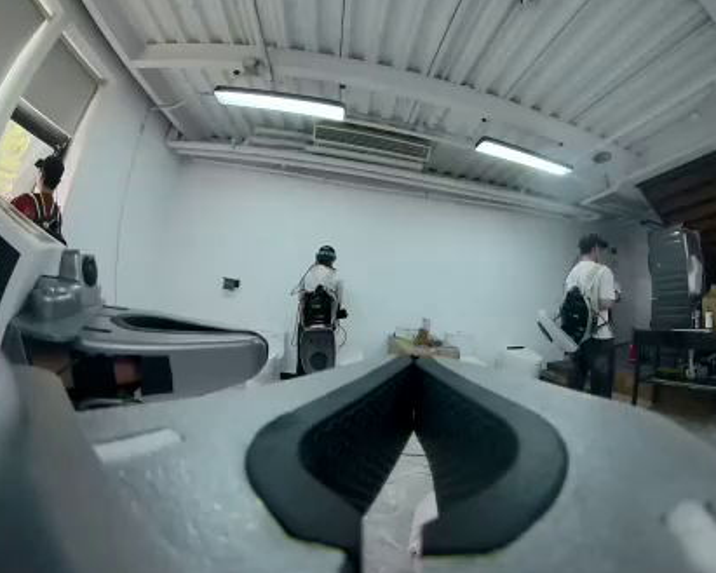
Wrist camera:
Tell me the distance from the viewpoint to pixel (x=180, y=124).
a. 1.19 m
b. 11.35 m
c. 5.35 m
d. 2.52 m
d
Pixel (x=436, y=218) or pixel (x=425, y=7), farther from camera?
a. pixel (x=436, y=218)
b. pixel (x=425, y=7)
a
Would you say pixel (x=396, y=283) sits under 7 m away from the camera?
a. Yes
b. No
a
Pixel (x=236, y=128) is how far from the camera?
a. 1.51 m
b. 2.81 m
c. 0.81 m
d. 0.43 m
b
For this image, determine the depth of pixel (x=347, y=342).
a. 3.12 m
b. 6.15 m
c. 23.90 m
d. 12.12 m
a
